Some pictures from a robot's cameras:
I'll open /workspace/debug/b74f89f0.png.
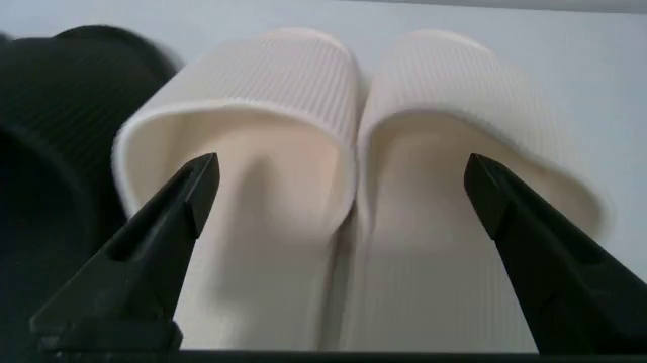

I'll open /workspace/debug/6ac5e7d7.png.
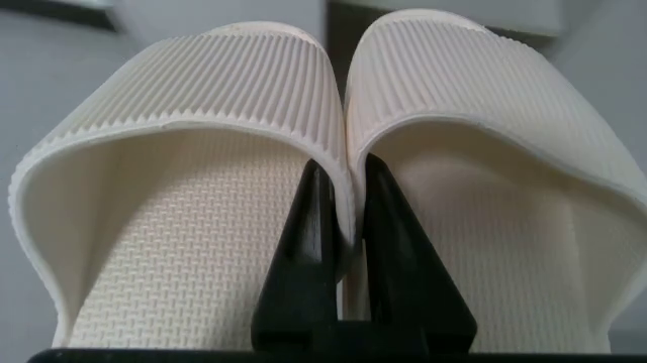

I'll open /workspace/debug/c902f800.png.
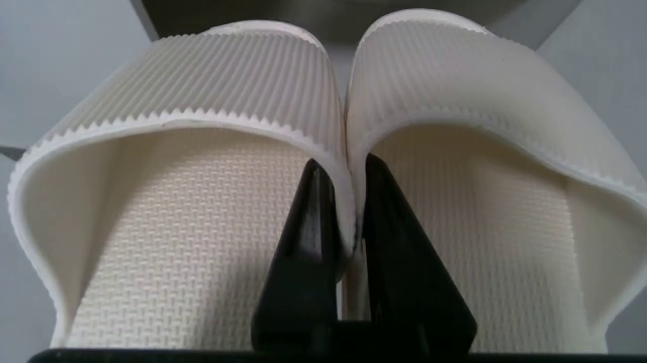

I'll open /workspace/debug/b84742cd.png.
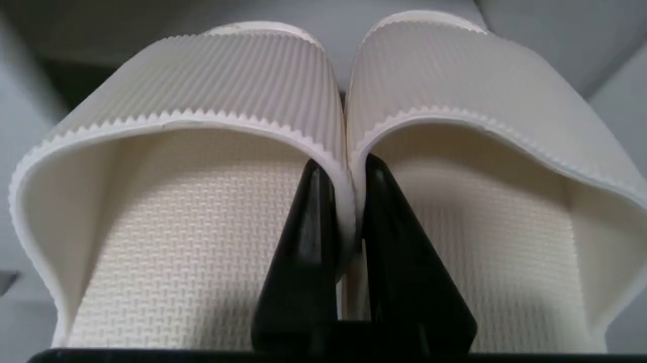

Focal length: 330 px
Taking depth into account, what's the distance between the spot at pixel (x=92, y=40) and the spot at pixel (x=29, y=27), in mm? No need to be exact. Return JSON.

{"estimate_mm": 35}

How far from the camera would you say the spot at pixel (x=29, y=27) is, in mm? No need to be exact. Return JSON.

{"estimate_mm": 212}

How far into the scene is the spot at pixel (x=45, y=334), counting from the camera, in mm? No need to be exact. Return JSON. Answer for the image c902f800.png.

{"estimate_mm": 353}

